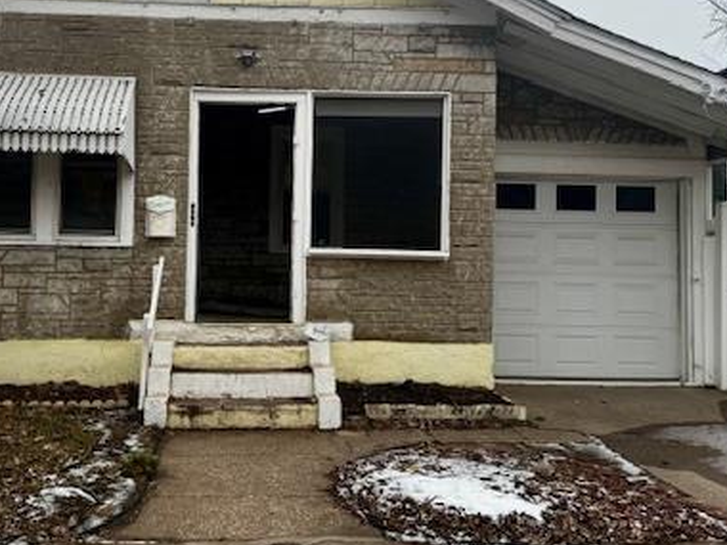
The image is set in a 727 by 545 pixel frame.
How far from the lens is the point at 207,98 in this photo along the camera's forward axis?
827 cm

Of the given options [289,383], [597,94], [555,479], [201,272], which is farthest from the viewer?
[201,272]

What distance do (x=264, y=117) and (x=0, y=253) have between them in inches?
169

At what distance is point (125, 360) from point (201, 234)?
3.67 m

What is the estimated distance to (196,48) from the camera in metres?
8.20

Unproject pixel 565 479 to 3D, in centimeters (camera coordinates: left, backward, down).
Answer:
(-139, -623, 143)

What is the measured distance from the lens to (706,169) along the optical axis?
10254 mm

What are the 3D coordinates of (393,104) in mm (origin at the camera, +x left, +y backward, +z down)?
(-292, -8549, -1696)

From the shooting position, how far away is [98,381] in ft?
26.7

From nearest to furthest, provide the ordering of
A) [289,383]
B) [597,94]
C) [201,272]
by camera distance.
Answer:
1. [289,383]
2. [597,94]
3. [201,272]

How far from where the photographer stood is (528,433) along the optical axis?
7.70 m

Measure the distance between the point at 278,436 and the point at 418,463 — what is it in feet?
4.31

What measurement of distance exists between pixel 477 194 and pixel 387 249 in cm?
105

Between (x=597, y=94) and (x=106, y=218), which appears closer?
(x=106, y=218)

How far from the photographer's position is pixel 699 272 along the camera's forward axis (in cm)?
1026

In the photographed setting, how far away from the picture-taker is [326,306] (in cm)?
848

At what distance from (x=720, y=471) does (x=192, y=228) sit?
5004 millimetres

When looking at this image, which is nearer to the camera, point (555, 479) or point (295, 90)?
point (555, 479)

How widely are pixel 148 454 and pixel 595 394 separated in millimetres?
5390

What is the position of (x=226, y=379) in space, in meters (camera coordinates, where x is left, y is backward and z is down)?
(1.22, -7.54, 0.95)

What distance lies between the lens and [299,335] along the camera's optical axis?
823 centimetres

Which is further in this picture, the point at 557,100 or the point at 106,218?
the point at 557,100

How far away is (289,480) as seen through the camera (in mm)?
6011
